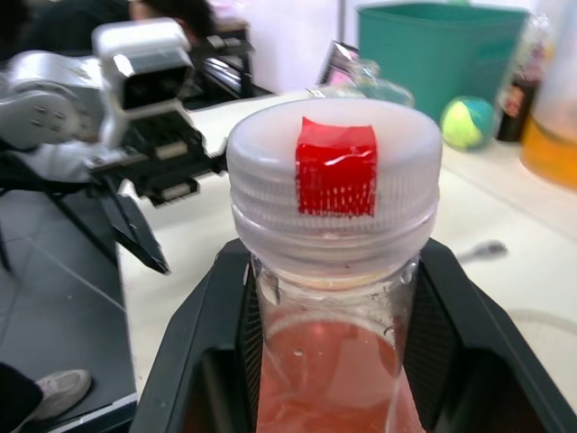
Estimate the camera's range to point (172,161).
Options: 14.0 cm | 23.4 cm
23.4 cm
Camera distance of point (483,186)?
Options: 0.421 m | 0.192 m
0.421 m
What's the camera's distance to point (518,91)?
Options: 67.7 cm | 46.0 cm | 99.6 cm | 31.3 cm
46.0 cm
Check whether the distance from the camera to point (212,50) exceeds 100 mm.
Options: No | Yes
Yes
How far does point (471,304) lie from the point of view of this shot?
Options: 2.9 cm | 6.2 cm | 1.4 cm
6.2 cm
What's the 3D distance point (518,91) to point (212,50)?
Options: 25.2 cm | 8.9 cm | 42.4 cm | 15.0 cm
42.4 cm
